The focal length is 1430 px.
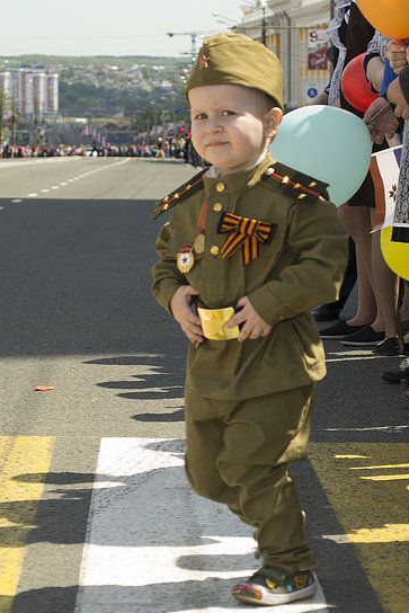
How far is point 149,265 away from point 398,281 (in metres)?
5.88

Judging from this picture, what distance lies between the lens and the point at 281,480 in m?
3.38

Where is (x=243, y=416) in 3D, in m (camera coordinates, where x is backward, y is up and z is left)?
(-3.33, -0.26, -0.09)

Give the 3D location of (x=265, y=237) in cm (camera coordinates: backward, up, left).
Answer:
(-332, 16, -14)

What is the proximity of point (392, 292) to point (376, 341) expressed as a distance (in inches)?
22.5

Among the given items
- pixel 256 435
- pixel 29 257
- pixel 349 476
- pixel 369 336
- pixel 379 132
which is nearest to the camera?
pixel 256 435

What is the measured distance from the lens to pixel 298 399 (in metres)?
3.37

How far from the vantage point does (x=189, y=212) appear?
3483 mm

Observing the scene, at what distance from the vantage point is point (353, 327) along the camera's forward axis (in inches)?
325

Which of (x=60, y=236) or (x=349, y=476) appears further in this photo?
(x=60, y=236)

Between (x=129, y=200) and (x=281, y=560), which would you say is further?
(x=129, y=200)

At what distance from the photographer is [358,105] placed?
637cm

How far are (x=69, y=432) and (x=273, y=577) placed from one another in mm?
2181

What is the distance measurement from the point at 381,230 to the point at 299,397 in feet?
9.65

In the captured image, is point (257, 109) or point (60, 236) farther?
point (60, 236)

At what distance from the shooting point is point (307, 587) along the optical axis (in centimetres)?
342

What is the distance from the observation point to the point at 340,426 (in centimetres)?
557

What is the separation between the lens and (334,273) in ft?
10.8

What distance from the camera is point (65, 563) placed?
145 inches

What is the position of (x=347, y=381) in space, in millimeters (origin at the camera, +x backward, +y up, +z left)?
(-6625, -348, -665)

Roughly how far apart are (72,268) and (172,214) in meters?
9.07

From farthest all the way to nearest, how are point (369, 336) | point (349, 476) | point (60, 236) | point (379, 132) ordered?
point (60, 236) > point (369, 336) > point (379, 132) > point (349, 476)

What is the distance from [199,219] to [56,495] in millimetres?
1327
